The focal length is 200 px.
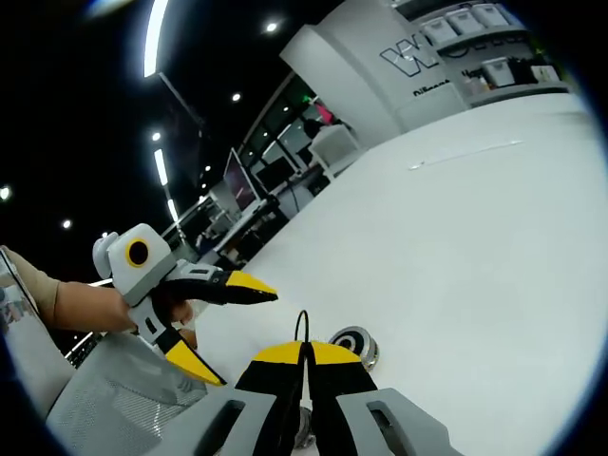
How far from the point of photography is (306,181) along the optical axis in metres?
2.13

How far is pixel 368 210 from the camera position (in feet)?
1.22

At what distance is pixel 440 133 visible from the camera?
49.5 centimetres

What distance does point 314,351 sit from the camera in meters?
0.08

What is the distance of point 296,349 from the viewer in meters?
0.09

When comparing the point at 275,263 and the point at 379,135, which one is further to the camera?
the point at 379,135

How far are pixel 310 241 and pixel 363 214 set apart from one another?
12.9cm

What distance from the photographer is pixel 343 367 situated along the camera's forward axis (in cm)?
7.1

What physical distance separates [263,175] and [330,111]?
124.6 cm

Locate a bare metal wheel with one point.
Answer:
(353, 344)

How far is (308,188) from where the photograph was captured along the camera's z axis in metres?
2.17

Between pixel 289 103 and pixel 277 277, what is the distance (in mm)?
3796

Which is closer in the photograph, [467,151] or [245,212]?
[467,151]

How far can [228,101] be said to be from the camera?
2572 millimetres

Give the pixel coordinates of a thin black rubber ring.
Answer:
[302,328]

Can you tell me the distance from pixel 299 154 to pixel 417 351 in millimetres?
3675

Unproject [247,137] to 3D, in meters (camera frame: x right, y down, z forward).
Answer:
(-1.365, -2.405, 4.061)

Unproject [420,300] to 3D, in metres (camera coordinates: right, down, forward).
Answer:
(0.098, 0.052, 0.148)

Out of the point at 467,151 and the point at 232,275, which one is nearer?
the point at 232,275
